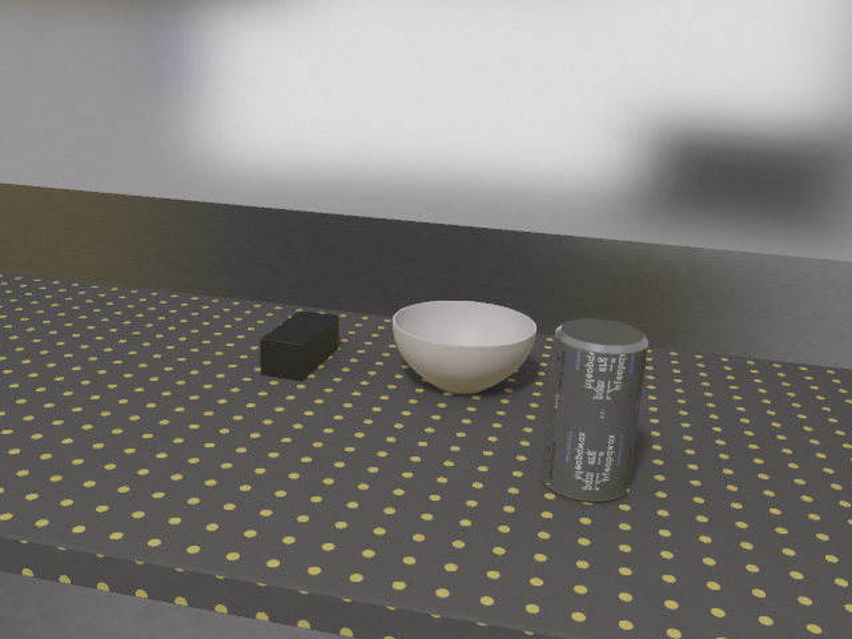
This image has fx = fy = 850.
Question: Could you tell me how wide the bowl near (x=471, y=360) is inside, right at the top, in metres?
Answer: 0.131 metres.

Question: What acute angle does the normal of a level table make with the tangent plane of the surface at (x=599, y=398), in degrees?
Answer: 0°.

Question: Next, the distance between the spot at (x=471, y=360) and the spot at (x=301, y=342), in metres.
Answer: 0.167 metres.

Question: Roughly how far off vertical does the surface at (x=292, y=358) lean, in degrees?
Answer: 0°.

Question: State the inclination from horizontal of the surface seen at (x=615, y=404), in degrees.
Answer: 90°.

